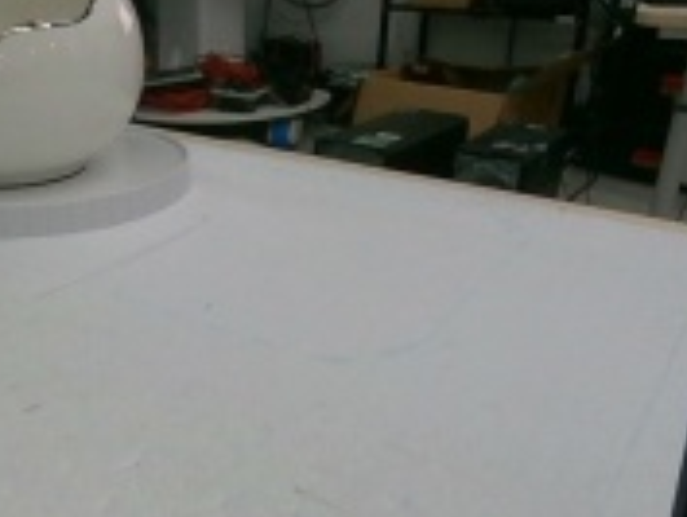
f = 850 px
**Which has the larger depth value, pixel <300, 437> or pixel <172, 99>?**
pixel <172, 99>

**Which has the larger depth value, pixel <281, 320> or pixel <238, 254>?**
pixel <238, 254>

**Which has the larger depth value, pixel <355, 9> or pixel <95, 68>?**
pixel <355, 9>

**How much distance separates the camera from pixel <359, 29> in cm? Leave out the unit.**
345.1

